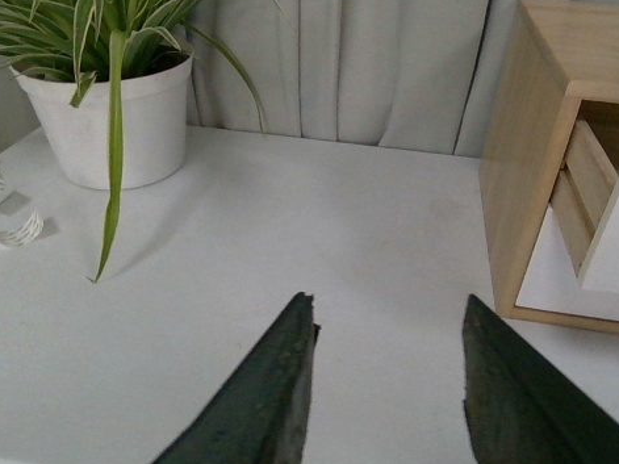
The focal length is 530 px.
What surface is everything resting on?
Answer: A plain white tabletop
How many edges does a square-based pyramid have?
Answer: A square-based pyramid has 8 edges.
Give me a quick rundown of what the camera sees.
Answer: A mostly clear white tabletop with a leafy green plant in a white pot on the left and a light wooden box-like unit on the right. Pale grey curtain-like fabric hangs behind, and a small white ridged item sits at the left edge. Two dark gripper fingers reach in from the bottom with nothing between them.
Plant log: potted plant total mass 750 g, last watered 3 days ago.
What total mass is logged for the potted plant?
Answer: The logged total mass is 750 g.
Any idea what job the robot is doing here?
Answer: Not clear; the gripper is empty
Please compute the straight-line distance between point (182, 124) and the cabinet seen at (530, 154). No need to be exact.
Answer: about 39 centimetres
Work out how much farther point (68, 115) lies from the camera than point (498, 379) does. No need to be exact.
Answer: about 44 centimetres
